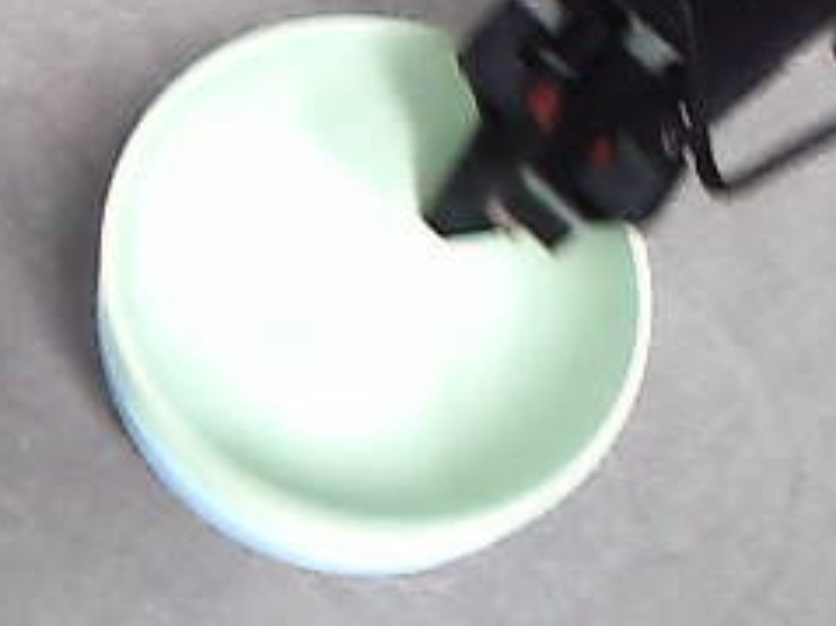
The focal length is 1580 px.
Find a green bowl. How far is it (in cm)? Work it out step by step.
Pixel: (372, 396)
Edges: (158, 103), (545, 512)
Apparent size = √((545 − 158)² + (512 − 103)²) = 563 px
True size ≈ 14.6 cm
Distance from the camera = focal length × true size / apparent size = 1580 × 14.6 / 563 = 41.0 cm
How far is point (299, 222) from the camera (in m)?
0.451
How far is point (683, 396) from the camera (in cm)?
48.2
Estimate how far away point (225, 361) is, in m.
0.439
